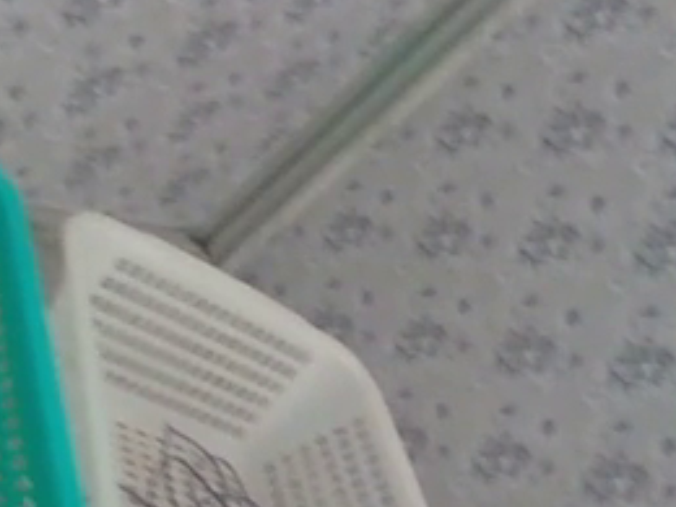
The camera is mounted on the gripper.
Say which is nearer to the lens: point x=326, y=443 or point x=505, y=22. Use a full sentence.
Of the two, point x=326, y=443 and point x=505, y=22, the one nearest the camera is point x=326, y=443.

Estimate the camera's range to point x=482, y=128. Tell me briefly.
Point x=482, y=128 is at a depth of 850 millimeters.

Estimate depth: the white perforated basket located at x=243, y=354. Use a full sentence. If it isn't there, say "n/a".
From the viewpoint of this photo, the white perforated basket located at x=243, y=354 is 661 millimeters away.

